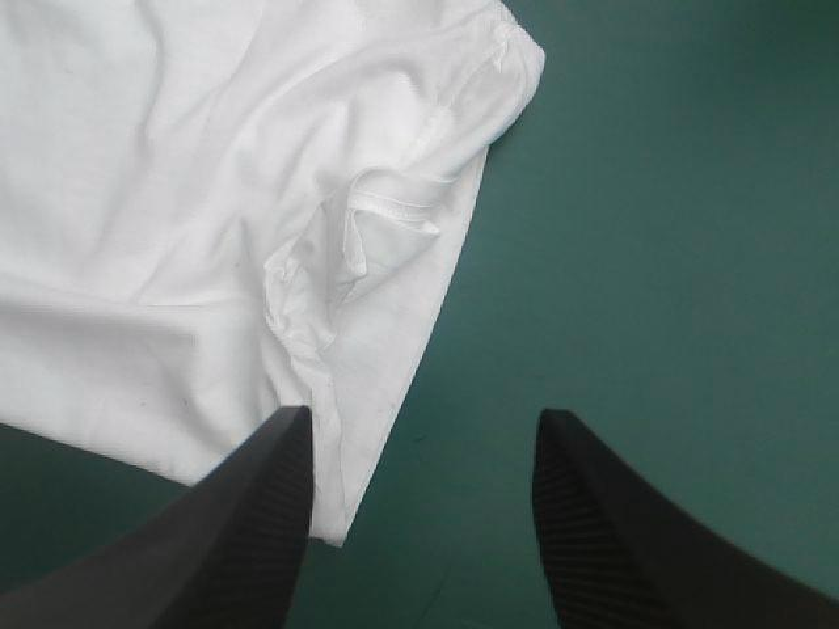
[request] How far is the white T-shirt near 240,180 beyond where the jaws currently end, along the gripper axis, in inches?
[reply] approximately 8.5 inches
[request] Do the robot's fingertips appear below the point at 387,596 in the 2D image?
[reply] no
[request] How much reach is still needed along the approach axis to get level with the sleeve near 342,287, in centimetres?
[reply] approximately 16.4 centimetres
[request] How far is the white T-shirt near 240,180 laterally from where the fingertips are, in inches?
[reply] 3.5 inches left
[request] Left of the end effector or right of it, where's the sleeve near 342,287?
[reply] left
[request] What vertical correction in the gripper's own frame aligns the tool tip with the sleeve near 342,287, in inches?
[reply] 1.2 inches down
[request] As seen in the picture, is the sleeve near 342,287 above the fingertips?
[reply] yes
